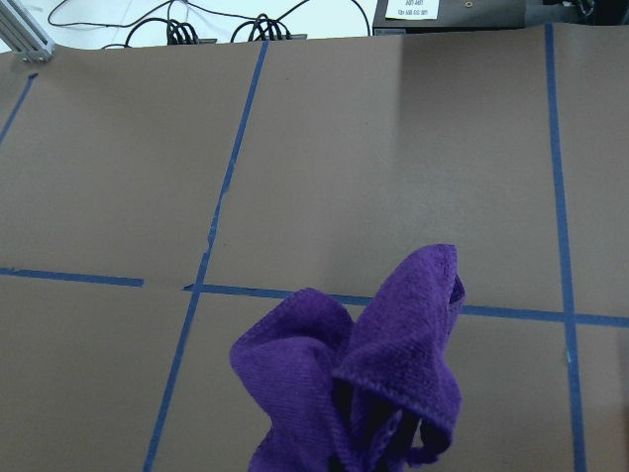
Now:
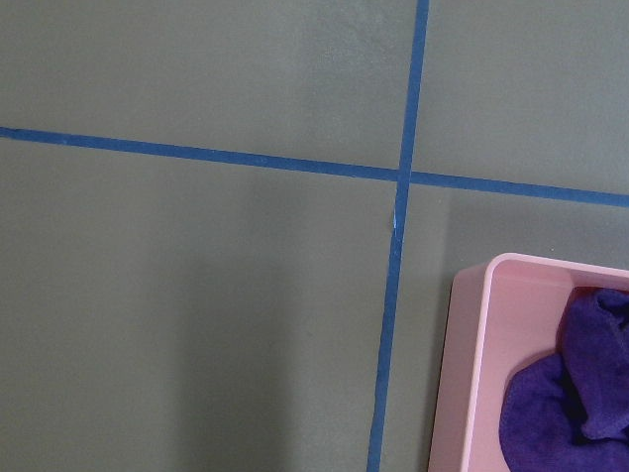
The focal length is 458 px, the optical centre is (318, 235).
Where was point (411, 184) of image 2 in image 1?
[577, 325]
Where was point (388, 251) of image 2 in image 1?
[567, 383]
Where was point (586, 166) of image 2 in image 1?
out of view
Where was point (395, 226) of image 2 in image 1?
[569, 361]
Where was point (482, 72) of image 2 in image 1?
[620, 234]
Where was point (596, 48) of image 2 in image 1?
out of view
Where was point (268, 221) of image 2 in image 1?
[455, 357]
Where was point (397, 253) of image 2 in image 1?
[575, 385]
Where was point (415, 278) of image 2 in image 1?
[597, 408]
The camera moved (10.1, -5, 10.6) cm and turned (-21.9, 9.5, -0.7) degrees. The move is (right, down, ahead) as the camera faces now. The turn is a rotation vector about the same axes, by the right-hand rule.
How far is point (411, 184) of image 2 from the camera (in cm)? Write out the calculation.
In image 1: (577, 325)
Lens distortion: small
With the camera's turn undone = (577, 325) rotated by (21.9, -9.5, 0.7) degrees = (484, 150)
Disparity in x = 484 - 411 = 73 px
Pixels from centre = 484 - 318 = 166 px
Depth = (focal length * move right - pixels from centre * move ahead) / disparity = (458 * 10.1 - 166 * 10.6) / 73 = (4625.8 - 1759.6) / 73 = 2866.2 / 73 = 39.3 cm
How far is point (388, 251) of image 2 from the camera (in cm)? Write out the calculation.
In image 1: (567, 383)
Lens distortion: small
With the camera's turn undone = (567, 383) rotated by (21.9, -9.5, 0.7) degrees = (466, 201)
Disparity in x = 466 - 388 = 78 px
Pixels from centre = 466 - 318 = 148 px
Depth = (focal length * move right - pixels from centre * move ahead) / disparity = (458 * 10.1 - 148 * 10.6) / 78 = (4625.8 - 1568.8) / 78 = 3057 / 78 = 39.2 cm
